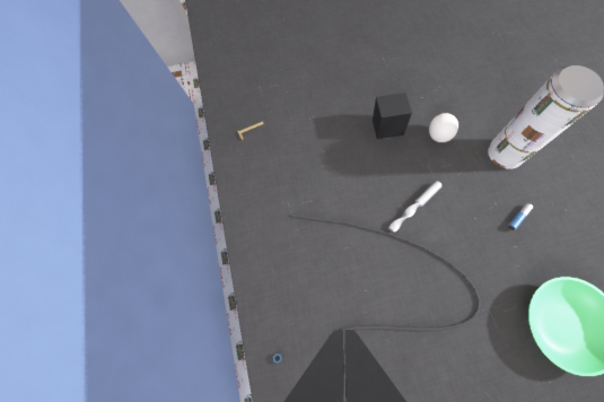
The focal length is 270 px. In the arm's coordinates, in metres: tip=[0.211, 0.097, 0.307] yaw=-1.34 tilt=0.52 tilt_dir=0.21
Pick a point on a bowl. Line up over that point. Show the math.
Bowl: at (576, 326)
Where the gripper would land: (341, 319)
Offset right in the picture: about 0.289 m
Offset up in the picture: about -0.010 m
Picture right, in the arm's axes = (cos(yaw), sin(yaw)) = (cos(-1.34), sin(-1.34)) = (0.229, -0.973)
Picture up, in the arm's axes = (-sin(yaw), cos(yaw)) = (0.973, 0.229)
Move = offset right * picture right + offset up * picture up = 0.289 * (0.229, -0.973) + (-0.010) * (0.973, 0.229) = (0.056, -0.283) m
New position = tip + move = (0.211, 0.097) + (0.056, -0.283) = (0.267, -0.186) m
Length of the move = sqrt(0.056^2 + (-0.283)^2) = 0.288 m
Already lined up (within 0.02 m)? 0.288 >= 0.02, so no
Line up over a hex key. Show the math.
Hex key: at (247, 129)
Where the gripper would land: (341, 319)
Offset right in the picture: about -0.143 m
Offset up in the picture: about 0.276 m
Picture right, in the arm's axes = (cos(yaw), sin(yaw)) = (cos(-1.34), sin(-1.34)) = (0.229, -0.973)
Picture up, in the arm's axes = (-sin(yaw), cos(yaw)) = (0.973, 0.229)
Move = offset right * picture right + offset up * picture up = -0.143 * (0.229, -0.973) + 0.276 * (0.973, 0.229) = (0.236, 0.202) m
New position = tip + move = (0.211, 0.097) + (0.236, 0.202) = (0.447, 0.299) m
Length of the move = sqrt(0.236^2 + 0.202^2) = 0.311 m
Already lined up (within 0.02 m)? 0.311 >= 0.02, so no
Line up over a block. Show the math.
Block: at (391, 115)
Where the gripper would land: (341, 319)
Offset right in the picture: about 0.067 m
Offset up in the picture: about 0.264 m
Picture right, in the arm's axes = (cos(yaw), sin(yaw)) = (cos(-1.34), sin(-1.34)) = (0.229, -0.973)
Picture up, in the arm's axes = (-sin(yaw), cos(yaw)) = (0.973, 0.229)
Move = offset right * picture right + offset up * picture up = 0.067 * (0.229, -0.973) + 0.264 * (0.973, 0.229) = (0.272, -0.005) m
New position = tip + move = (0.211, 0.097) + (0.272, -0.005) = (0.483, 0.092) m
Length of the move = sqrt(0.272^2 + (-0.005)^2) = 0.272 m
Already lined up (within 0.02 m)? 0.272 >= 0.02, so no
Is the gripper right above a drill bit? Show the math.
Drill bit: at (413, 207)
Where the gripper would land: (341, 319)
Offset right in the picture: about 0.099 m
Offset up in the picture: about 0.145 m
Picture right, in the arm's axes = (cos(yaw), sin(yaw)) = (cos(-1.34), sin(-1.34)) = (0.229, -0.973)
Picture up, in the arm's axes = (-sin(yaw), cos(yaw)) = (0.973, 0.229)
Move = offset right * picture right + offset up * picture up = 0.099 * (0.229, -0.973) + 0.145 * (0.973, 0.229) = (0.164, -0.063) m
New position = tip + move = (0.211, 0.097) + (0.164, -0.063) = (0.375, 0.034) m
Length of the move = sqrt(0.164^2 + (-0.063)^2) = 0.176 m
Lined up (within 0.02 m)? 0.176 >= 0.02, so no
